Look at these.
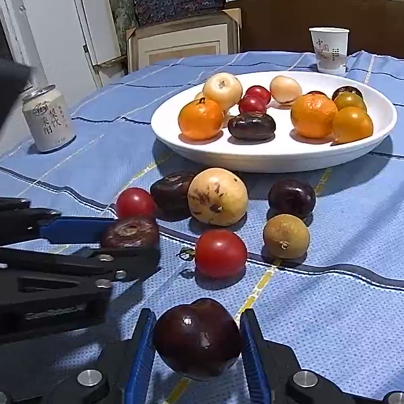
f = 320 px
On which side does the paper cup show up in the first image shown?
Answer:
right
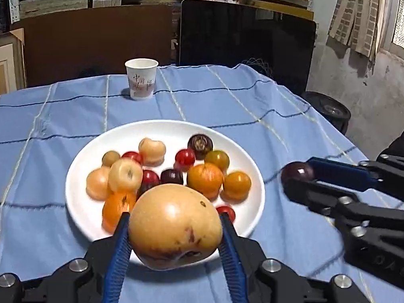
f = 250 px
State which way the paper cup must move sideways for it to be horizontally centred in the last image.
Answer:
right
